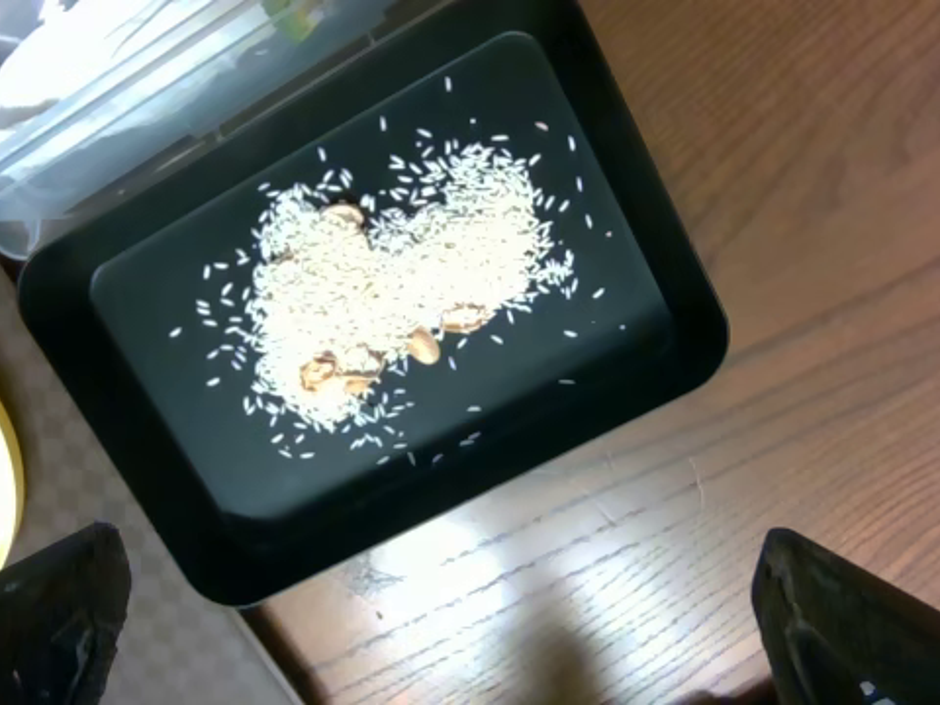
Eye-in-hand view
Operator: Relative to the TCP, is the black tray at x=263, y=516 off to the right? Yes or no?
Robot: No
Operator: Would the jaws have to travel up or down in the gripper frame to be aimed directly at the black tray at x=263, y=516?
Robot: Down
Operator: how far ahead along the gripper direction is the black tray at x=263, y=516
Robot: 0.194 m
